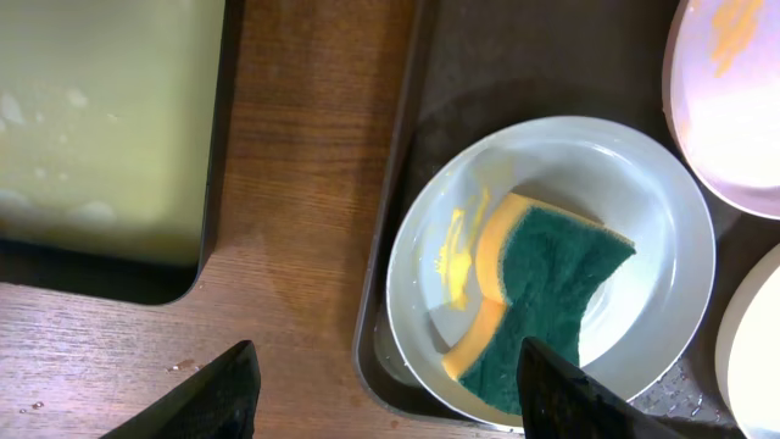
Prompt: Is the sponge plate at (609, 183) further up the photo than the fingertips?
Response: Yes.

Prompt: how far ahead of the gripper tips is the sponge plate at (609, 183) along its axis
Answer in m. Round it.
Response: 0.15 m.

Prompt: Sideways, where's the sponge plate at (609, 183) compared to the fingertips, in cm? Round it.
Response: Right 13 cm.

